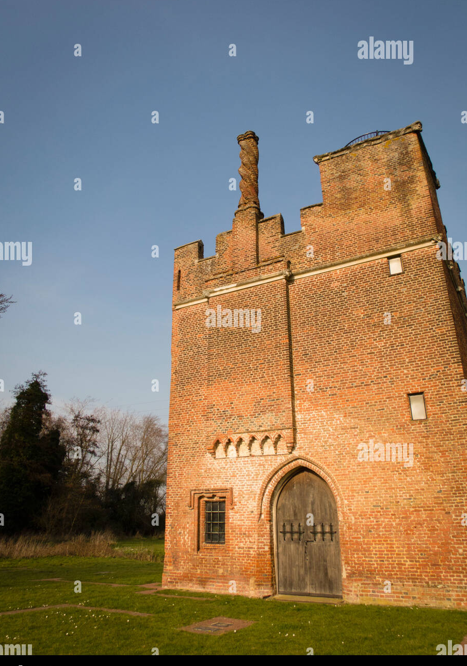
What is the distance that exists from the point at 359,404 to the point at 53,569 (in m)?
14.2

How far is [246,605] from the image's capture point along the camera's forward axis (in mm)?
9919

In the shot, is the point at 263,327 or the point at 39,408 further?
the point at 39,408

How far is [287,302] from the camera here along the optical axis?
1334 cm

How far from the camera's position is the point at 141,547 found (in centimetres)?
2497

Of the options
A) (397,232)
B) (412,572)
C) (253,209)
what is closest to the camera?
(412,572)

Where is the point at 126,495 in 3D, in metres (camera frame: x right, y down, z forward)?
(-9.35, 14.24, 39.00)

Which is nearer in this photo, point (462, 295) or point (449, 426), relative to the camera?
point (449, 426)

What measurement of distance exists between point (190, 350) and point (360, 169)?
7.62 metres

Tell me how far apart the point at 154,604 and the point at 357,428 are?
626cm

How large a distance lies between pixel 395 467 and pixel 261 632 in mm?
4818

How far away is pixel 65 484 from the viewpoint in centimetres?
3018

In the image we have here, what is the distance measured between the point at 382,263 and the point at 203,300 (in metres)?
5.86

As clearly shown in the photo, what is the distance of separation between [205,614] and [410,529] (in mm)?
4780

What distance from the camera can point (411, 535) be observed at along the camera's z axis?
9.81 metres

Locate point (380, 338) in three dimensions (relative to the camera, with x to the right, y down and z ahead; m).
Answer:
(3.78, 0.13, 11.52)

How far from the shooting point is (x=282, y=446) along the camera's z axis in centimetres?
1201

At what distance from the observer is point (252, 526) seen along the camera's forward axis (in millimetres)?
11824

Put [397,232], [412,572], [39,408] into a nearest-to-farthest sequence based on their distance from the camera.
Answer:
1. [412,572]
2. [397,232]
3. [39,408]

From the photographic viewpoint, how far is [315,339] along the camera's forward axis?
1251 centimetres

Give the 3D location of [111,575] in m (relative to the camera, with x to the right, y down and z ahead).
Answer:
(-4.26, 8.45, 15.45)

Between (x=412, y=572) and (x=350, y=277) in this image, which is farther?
(x=350, y=277)

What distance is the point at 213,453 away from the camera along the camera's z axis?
13.1 m
